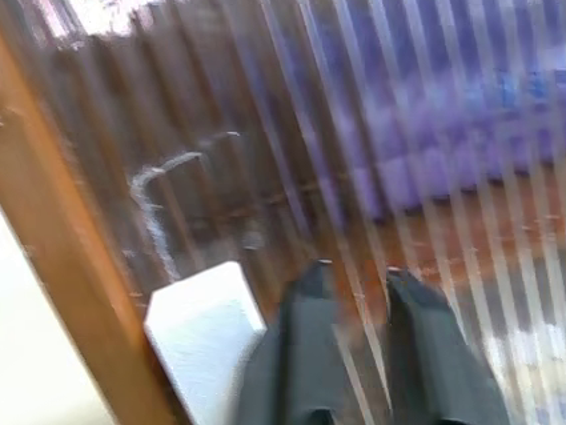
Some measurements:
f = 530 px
Q1. whats closer to the camera the handle located at (211, 345) or pixel (217, 11)
Use a full sentence.
A1. Of the handle located at (211, 345) and pixel (217, 11), the camera is closer to the handle located at (211, 345).

Q2. Depth reading at pixel (239, 155)? Use a full sentence.
A2. From where the picture was taken, pixel (239, 155) is about 12.7 centimetres away.

Q3. Measure pixel (184, 29) to the handle located at (211, 345), straight line. Use a full sentence.
A3. The 3D distance between pixel (184, 29) and the handle located at (211, 345) comes to 6.9 centimetres.

Q4. For this image, determine the depth of pixel (534, 272). Use a full sentence.
A4. The range from the camera to pixel (534, 272) is 14.8 centimetres.

Q5. Pixel (216, 289) or pixel (184, 29): which one is nearer the camera? Use a full sentence.
A5. Between pixel (216, 289) and pixel (184, 29), the lens is nearest to pixel (216, 289).

